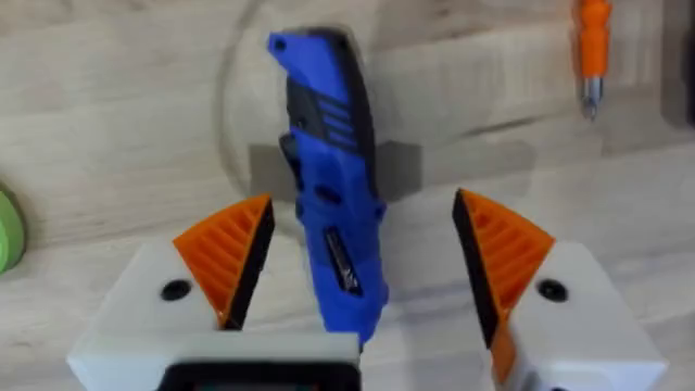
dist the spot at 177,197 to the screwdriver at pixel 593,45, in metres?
around 0.284 metres
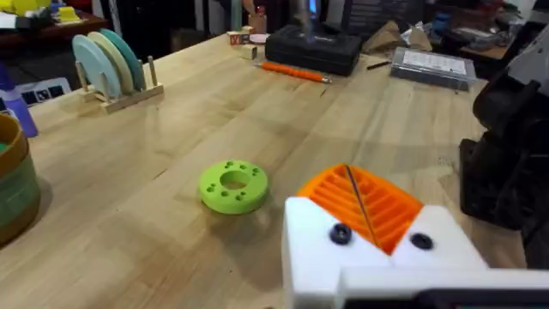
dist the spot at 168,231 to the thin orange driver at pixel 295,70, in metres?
around 0.530 metres
